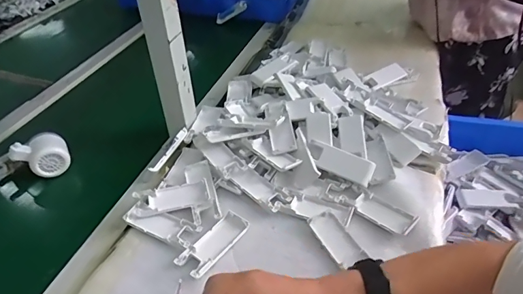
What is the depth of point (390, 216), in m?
0.556
